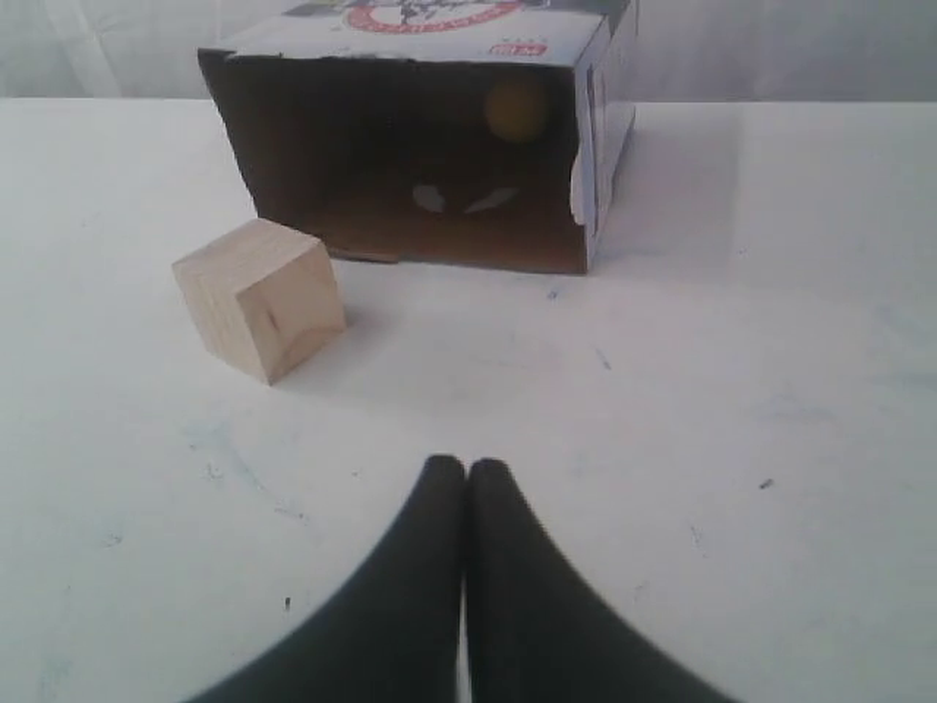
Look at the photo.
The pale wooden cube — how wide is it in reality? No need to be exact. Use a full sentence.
The span of the pale wooden cube from edge to edge is 89 mm.
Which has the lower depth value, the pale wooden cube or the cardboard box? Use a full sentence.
Between the pale wooden cube and the cardboard box, the one that comes first in depth is the pale wooden cube.
